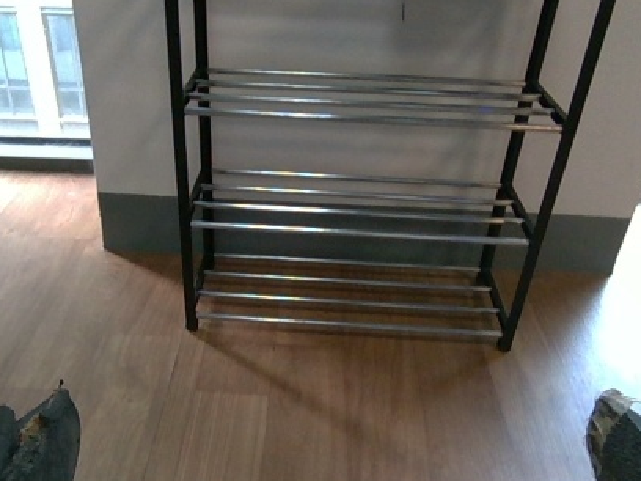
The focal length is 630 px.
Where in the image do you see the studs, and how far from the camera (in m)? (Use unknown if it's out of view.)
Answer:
unknown
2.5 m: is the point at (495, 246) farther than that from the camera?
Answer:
No.
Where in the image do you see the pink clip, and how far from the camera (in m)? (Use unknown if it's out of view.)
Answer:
unknown
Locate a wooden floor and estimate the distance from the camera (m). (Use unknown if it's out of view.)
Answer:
(288, 478), 0.704 m
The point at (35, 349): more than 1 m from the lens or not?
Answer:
No.
